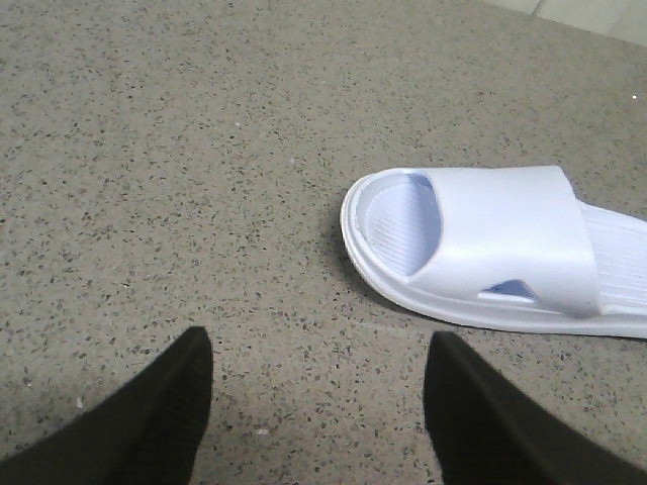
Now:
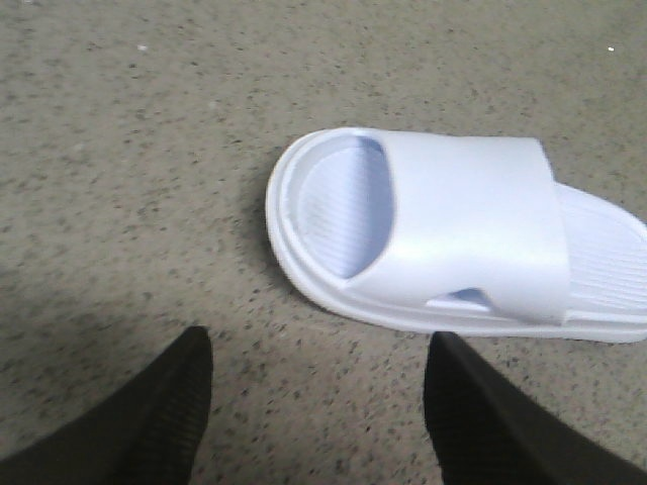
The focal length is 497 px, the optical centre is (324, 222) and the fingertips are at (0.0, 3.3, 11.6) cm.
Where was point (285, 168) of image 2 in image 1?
[352, 196]
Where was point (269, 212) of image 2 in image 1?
[343, 227]
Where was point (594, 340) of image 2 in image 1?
[642, 337]
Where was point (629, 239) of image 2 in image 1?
out of view
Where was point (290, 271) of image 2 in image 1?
[364, 271]
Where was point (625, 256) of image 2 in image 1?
out of view
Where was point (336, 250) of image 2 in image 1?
[397, 256]
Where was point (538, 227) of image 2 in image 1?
[564, 229]
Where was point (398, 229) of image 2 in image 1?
[446, 235]
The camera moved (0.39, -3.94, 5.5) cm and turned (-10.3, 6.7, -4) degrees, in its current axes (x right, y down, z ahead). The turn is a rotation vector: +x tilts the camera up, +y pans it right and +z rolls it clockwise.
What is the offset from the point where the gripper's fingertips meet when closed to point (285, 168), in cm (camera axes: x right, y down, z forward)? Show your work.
Match in image 1: (352, 196)
Lens distortion: small
Without the rotation = (352, 196) rotated by (10.3, -6.7, 4) degrees = (299, 105)
Shift in y = 105 - 168 = -63 px
Pixels from centre = 105 - 222 = -117 px
Depth = (focal length × move down - pixels from centre × move ahead) / shift = (497 × (-3.94) - (-117) × 5.5) / (-63) = (-1958.18 - (-643.5)) / (-63) = -1314.68 / (-63) = 20.9 cm
Right of the camera = (x - centre x) × depth / focal length = (285 - 324) × 20.9 / 497 = -1.6 cm
Down from the camera = (y - centre y) × depth / focal length = (168 - 222) × 20.9 / 497 = -2.3 cm
From the fingertips = (right, down, depth) - fingertips = (-1.6, -2.3, 20.9) - (0.0, 3.3, 11.6) = (-1.6, -5.6, 9.3) cm
Between the fingers? no
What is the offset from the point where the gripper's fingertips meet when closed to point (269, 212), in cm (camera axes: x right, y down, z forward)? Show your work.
Match in image 1: (343, 227)
Lens distortion: small
Without the rotation = (343, 227) rotated by (10.3, -6.7, 4) degrees = (287, 136)
Shift in y = 136 - 212 = -76 px
Pixels from centre = 136 - 222 = -86 px
Depth = (focal length × move down - pixels from centre × move ahead) / shift = (497 × (-3.94) - (-86) × 5.5) / (-76) = (-1958.18 - (-473)) / (-76) = -1485.18 / (-76) = 19.5 cm
Right of the camera = (x - centre x) × depth / focal length = (269 - 324) × 19.5 / 497 = -2.2 cm
Down from the camera = (y - centre y) × depth / focal length = (212 - 222) × 19.5 / 497 = -0.4 cm
From the fingertips = (right, down, depth) - fingertips = (-2.2, -0.4, 19.5) - (0.0, 3.3, 11.6) = (-2.2, -3.7, 7.9) cm
Between the fingers? no
